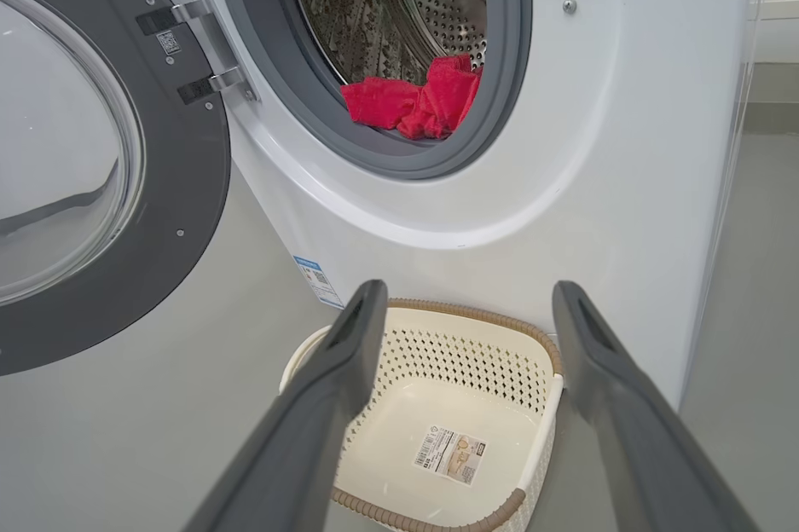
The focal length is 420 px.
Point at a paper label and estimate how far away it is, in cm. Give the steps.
Position in the image: (450, 452)
Edges: (422, 443), (479, 465)
Apparent size = √((479 - 422)² + (465 - 443)²) = 61 px
Physical size ≈ 8.1 cm
Depth = focal length · physical size / apparent size = 420 · 8.1 / 61 = 55.8 cm
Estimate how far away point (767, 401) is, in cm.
49.9
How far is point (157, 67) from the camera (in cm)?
43.9
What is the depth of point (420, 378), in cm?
63.1
